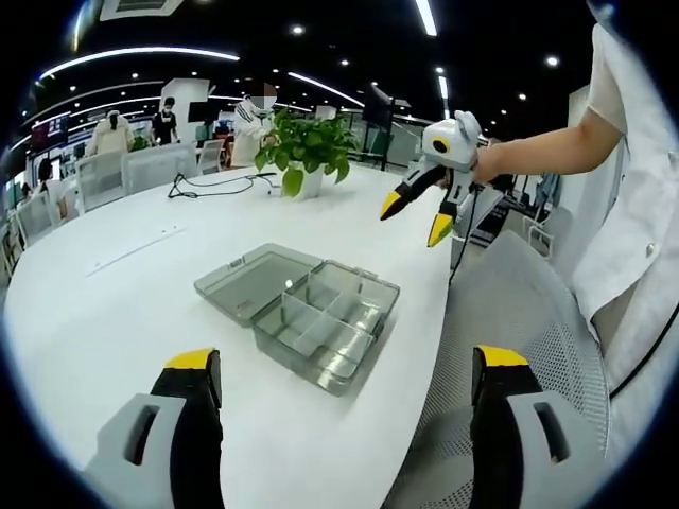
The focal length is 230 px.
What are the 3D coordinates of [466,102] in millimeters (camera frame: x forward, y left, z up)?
(3686, -2793, 3466)

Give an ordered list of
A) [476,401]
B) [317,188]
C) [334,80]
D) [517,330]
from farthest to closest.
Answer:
[334,80], [317,188], [517,330], [476,401]

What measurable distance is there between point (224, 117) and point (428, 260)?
5.646m

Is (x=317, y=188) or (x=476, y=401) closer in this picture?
(x=476, y=401)

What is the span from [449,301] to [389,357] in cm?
18.3

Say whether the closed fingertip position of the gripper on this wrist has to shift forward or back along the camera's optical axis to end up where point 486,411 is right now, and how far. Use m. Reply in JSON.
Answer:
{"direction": "back", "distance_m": 0.062}

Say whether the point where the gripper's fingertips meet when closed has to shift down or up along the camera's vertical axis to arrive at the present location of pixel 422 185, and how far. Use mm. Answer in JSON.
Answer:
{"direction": "up", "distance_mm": 162}

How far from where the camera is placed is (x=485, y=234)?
268.6 cm

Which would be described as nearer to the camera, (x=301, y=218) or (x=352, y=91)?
(x=301, y=218)

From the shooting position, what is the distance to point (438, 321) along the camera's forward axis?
302 millimetres

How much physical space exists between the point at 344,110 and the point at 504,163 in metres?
5.813

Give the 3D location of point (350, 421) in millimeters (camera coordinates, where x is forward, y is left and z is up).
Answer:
(165, -6, -156)

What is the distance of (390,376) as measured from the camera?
215 millimetres

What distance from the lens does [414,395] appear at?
19.6 centimetres

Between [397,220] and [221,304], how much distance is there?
0.580 meters

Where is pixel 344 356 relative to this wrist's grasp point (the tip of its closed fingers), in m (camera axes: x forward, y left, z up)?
(0.117, 0.004, -0.058)

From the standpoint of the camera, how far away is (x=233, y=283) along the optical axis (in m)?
0.273

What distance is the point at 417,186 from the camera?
0.311 meters

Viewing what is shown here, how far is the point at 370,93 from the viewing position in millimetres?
1730

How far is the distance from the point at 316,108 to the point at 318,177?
214.32 inches

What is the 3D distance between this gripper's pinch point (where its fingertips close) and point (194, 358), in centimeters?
8.3

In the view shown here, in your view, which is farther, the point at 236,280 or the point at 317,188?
the point at 317,188

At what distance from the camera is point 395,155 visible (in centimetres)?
528.2

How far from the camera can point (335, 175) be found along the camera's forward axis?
1.194m

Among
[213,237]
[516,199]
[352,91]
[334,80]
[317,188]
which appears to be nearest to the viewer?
[213,237]

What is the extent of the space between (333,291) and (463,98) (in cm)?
547.5

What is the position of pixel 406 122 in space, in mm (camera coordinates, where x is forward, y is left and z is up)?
(4869, -1600, 3357)
